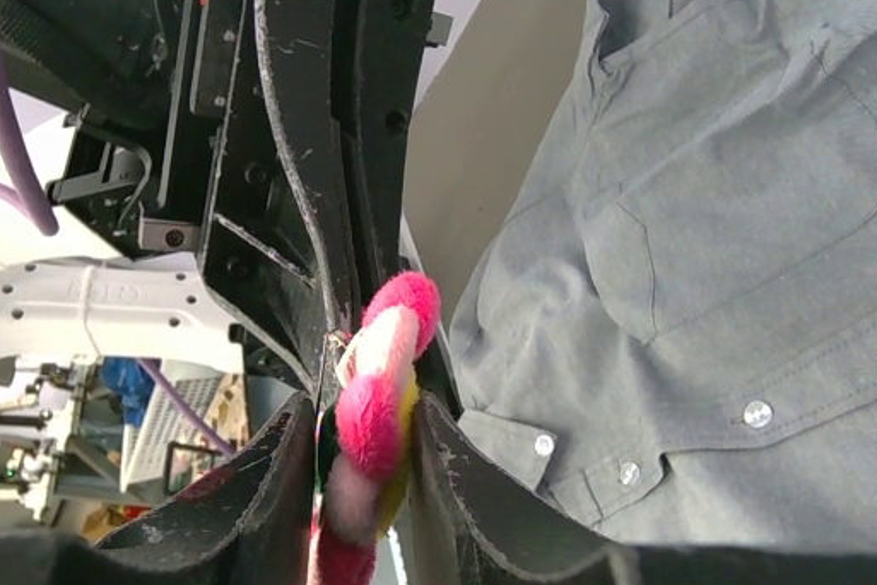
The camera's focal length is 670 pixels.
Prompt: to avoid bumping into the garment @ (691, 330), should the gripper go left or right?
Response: left

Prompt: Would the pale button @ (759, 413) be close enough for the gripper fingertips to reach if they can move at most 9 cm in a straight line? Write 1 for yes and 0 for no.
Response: 0

